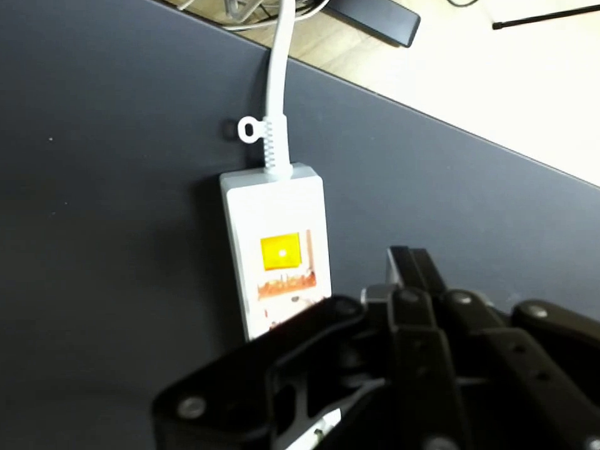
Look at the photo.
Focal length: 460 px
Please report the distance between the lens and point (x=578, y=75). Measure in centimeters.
120.5 cm

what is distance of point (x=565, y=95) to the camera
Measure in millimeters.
1212 mm

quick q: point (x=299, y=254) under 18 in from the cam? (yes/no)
yes

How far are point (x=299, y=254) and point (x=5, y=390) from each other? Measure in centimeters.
18.4 cm

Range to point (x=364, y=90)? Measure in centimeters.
26.4 cm

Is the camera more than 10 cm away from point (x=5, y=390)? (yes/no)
yes

